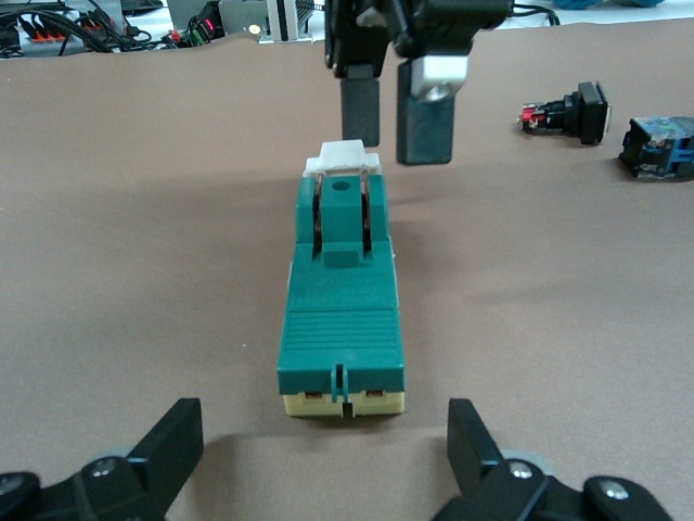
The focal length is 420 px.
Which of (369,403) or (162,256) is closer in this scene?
(369,403)

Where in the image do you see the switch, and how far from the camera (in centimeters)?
(342, 315), 15.8 centimeters

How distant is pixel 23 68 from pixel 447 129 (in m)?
0.68

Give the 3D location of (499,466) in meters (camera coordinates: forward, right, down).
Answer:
(0.108, 0.039, 0.052)

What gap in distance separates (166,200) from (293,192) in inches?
3.46

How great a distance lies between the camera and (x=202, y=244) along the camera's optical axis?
9.77 inches

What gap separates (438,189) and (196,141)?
0.22 metres

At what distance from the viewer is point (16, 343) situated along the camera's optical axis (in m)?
0.19

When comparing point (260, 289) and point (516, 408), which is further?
point (260, 289)

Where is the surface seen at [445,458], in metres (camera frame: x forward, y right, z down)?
(0.145, 0.033, 0.067)

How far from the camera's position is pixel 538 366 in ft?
0.56

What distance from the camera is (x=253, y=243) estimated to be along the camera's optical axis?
9.73 inches

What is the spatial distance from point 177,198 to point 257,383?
0.17 metres

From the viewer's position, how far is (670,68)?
1.511 ft

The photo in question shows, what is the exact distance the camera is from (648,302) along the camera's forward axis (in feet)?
0.65

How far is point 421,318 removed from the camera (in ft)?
0.64

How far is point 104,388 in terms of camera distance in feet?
0.57

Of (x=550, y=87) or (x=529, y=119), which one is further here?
(x=550, y=87)
